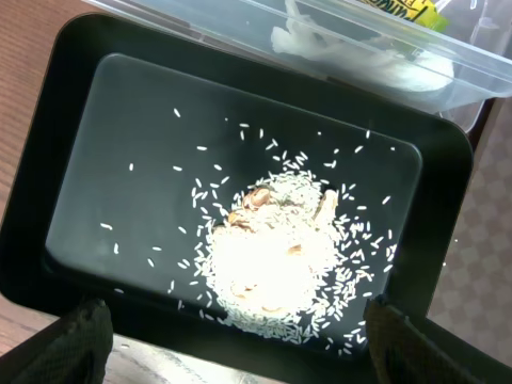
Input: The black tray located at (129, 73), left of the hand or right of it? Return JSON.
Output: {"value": "left"}
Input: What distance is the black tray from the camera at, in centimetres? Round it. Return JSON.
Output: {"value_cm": 25}
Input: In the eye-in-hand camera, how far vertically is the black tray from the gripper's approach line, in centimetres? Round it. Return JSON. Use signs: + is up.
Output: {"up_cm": 4}
